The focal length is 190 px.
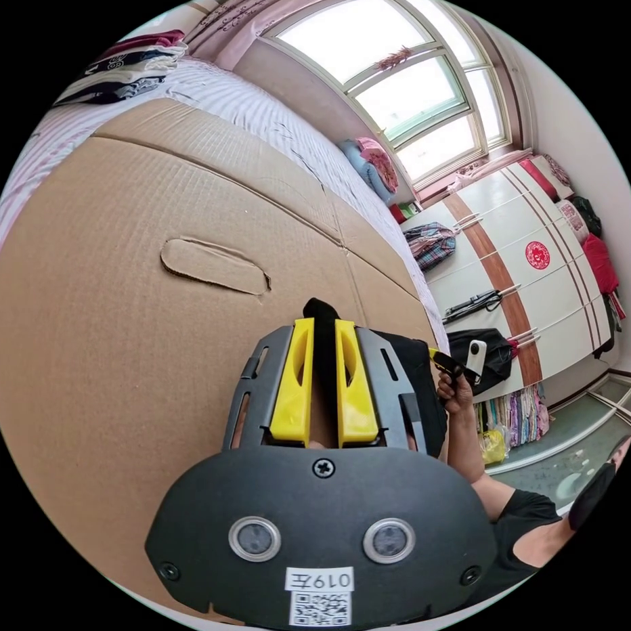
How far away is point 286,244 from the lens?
260 mm

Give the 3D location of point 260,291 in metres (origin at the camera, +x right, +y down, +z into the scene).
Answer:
(-0.058, -0.026, 0.197)

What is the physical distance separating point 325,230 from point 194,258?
0.963ft

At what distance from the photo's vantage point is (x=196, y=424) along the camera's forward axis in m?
0.11

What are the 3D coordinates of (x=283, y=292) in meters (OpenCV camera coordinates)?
(-0.037, -0.027, 0.221)

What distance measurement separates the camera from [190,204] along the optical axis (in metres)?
0.16

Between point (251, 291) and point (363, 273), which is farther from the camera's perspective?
point (363, 273)

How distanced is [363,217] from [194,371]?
0.74 m

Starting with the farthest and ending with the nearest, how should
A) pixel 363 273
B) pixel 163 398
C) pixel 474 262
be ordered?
pixel 474 262 > pixel 363 273 > pixel 163 398

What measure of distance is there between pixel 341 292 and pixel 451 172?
356.8cm

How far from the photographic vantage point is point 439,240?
2026 millimetres

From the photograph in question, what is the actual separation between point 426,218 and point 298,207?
2.87 meters

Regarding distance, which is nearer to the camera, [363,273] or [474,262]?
[363,273]

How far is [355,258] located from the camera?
43.9 centimetres

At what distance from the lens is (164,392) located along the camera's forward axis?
0.325 ft

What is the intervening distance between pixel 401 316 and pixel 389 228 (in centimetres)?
107.0

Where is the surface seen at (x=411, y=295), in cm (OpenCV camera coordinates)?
(41.9, -8.9, 77.4)

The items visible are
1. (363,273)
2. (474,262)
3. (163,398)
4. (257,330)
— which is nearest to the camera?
(163,398)

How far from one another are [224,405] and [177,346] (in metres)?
0.06

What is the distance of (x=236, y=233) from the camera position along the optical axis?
20.1cm

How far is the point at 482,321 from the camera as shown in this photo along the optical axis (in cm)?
172.1

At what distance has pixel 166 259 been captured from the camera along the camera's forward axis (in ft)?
0.43

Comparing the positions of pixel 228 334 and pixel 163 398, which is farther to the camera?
pixel 228 334
